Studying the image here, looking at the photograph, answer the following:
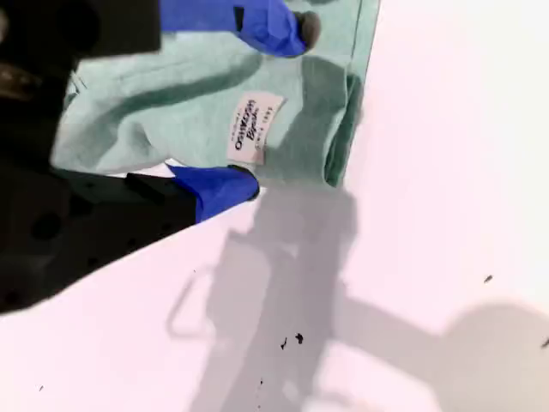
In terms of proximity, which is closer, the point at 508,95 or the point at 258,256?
the point at 508,95

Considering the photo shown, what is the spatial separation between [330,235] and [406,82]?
2.38 inches

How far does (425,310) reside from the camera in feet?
0.359

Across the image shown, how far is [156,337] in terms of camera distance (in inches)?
6.91

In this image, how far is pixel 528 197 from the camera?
9.8 centimetres

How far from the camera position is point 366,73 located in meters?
0.123

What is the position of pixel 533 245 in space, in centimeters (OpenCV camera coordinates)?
(6.1, 1.3, 9.6)

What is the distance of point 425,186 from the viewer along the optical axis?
0.369 feet

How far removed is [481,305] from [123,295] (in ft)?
0.548

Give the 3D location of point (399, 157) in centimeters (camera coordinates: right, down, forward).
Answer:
(3.4, -1.4, 11.8)

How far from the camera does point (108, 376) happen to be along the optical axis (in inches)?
7.57

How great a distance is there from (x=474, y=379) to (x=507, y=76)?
90 mm

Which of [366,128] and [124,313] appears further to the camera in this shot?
[124,313]

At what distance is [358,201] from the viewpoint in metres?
0.124

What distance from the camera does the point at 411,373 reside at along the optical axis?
0.110 m

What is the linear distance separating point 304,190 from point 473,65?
2.66 inches

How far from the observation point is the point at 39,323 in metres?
0.233

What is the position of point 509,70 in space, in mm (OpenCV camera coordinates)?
(59, -38, 103)

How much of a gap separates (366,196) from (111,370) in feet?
0.546

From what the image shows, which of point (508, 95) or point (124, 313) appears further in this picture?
point (124, 313)

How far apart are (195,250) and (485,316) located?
11.7cm
